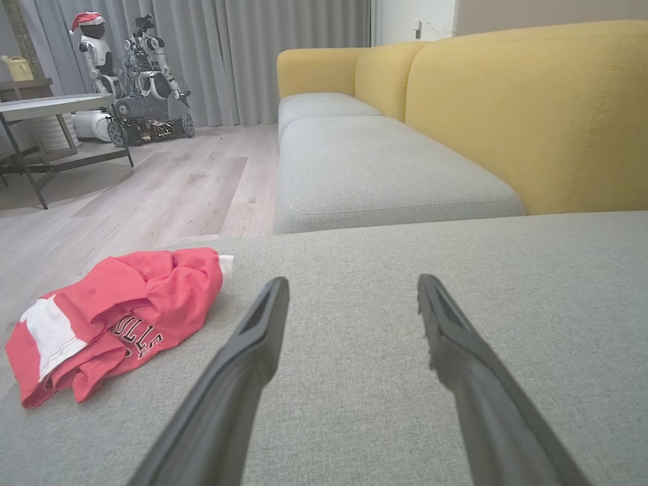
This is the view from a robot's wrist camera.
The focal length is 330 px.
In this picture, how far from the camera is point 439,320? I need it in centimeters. 8.2 centimeters
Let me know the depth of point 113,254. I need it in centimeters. 125.9 centimeters
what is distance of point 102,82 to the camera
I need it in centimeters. 308.4 centimeters
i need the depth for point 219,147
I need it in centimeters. 276.8 centimeters
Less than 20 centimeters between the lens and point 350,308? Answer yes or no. no
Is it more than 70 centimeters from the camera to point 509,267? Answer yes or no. no
